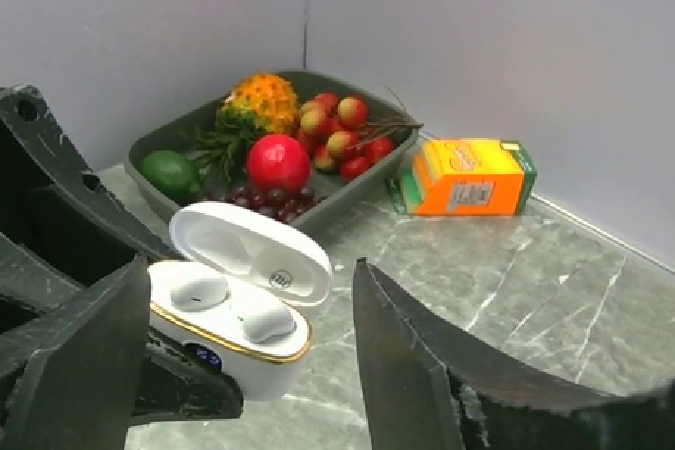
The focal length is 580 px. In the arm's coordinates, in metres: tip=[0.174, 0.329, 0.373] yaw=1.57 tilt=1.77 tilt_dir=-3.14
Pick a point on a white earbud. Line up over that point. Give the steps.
White earbud: pixel (205, 288)
Spot straight below the gripper: (251, 327)
Offset right in the image ≈ -0.014 m
Offset up in the image ≈ 0.011 m
Image right, in the arm's axes = (cos(yaw), sin(yaw)) = (cos(1.57), sin(1.57)) = (0.001, 1.000)
Image up, in the arm's axes = (-sin(yaw), cos(yaw)) = (-1.000, 0.001)
Move = offset right · image right + offset up · image up = -0.014 · (0.001, 1.000) + 0.011 · (-1.000, 0.001) = (-0.011, -0.014) m
New position = tip + move = (0.174, 0.329) + (-0.011, -0.014) = (0.163, 0.315) m
Distance to move = √((-0.011)² + (-0.014)²) = 0.018 m
Already lined up (within 0.02 m)? 0.018 < 0.02, so yes
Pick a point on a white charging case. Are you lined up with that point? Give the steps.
White charging case: pixel (263, 256)
Spot straight below the gripper: (251, 327)
Offset right in the image ≈ 0.003 m
Offset up in the image ≈ 0.024 m
Image right, in the arm's axes = (cos(yaw), sin(yaw)) = (cos(1.57), sin(1.57)) = (0.001, 1.000)
Image up, in the arm's axes = (-sin(yaw), cos(yaw)) = (-1.000, 0.001)
Move = offset right · image right + offset up · image up = 0.003 · (0.001, 1.000) + 0.024 · (-1.000, 0.001) = (-0.024, 0.003) m
New position = tip + move = (0.174, 0.329) + (-0.024, 0.003) = (0.150, 0.332) m
Distance to move = √((-0.024)² + 0.003²) = 0.024 m
Lined up (within 0.02 m)? 0.024 ≥ 0.02, so no
